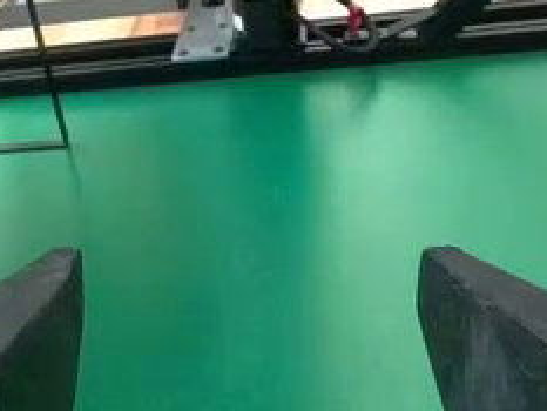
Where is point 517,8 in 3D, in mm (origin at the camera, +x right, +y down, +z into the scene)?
(202, -166, 651)

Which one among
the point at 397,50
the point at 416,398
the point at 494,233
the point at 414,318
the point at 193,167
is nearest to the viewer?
the point at 416,398

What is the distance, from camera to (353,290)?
1.380 feet

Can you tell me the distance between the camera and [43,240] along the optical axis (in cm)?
48.2

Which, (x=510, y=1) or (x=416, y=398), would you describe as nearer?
(x=416, y=398)

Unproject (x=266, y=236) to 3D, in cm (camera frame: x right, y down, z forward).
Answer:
(-0.6, 1.8, 46.4)

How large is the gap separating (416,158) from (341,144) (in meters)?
0.054

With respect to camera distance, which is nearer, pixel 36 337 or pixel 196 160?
pixel 36 337

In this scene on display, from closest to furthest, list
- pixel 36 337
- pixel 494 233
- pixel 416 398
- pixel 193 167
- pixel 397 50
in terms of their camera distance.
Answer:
pixel 36 337, pixel 416 398, pixel 494 233, pixel 193 167, pixel 397 50

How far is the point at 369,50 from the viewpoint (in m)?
0.633

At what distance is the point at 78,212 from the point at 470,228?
0.248 meters

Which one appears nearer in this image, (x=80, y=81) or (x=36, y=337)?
(x=36, y=337)

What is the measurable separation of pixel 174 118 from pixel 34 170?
0.117m

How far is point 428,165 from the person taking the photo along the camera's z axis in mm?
510

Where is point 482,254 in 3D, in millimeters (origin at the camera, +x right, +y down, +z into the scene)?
(112, 26, 433)

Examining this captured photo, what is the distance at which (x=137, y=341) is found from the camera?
401mm

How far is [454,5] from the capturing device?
2.013 feet

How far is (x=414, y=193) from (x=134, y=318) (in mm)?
191

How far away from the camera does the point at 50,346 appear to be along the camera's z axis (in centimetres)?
8.6

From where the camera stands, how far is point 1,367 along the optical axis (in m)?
0.071

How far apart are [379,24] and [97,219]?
1.016 ft

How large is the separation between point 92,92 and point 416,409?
1.369ft

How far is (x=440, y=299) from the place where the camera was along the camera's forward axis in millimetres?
103
